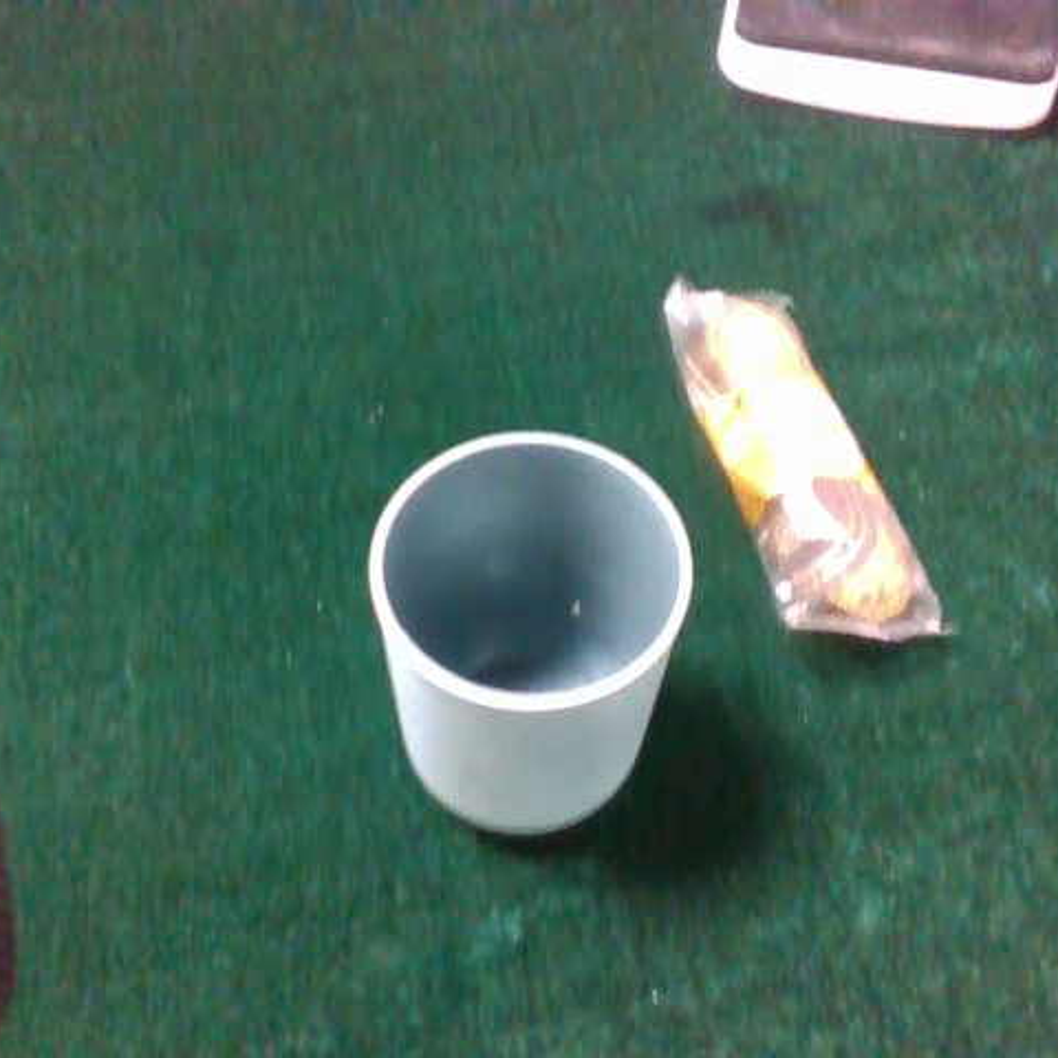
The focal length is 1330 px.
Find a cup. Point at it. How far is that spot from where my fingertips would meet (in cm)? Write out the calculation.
Where the fingertips would meet: pixel (543, 862), depth ≈ 12.4 cm
Cup: pixel (530, 571), depth ≈ 36.3 cm
Forward = object depth − fingertip depth = 36.3 − 12.4 = 23.9 cm
Right of the fingertips ≈ 0.3 cm
Down from the fingertips ≈ -2.1 cm
Straight-line distance = √(forward² + right² + down²) = √(23.9² + 0.3² + (-2.1)²) = 24.0 cm
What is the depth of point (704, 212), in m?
0.501
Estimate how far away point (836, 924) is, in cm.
36.4
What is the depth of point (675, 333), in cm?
44.1
